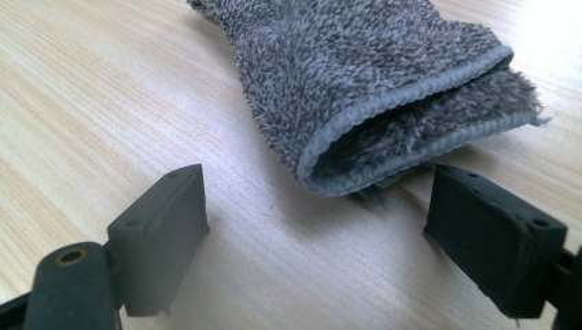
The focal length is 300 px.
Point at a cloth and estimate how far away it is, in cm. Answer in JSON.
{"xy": [371, 83], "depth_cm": 8.1}
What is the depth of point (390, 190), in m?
0.112
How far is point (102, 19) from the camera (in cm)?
15.9
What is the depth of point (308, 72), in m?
0.085
